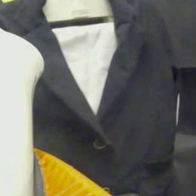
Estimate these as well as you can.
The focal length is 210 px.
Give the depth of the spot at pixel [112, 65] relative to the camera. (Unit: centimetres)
Around 35.8 centimetres

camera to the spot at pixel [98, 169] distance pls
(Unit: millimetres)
Around 357 millimetres

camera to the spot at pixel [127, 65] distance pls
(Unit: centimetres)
Around 35.6 centimetres

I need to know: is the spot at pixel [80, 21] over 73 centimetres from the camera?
No

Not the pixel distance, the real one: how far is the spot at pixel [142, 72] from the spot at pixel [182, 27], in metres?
Around 0.613 metres

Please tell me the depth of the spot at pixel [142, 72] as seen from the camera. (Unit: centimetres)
Around 38.4 centimetres

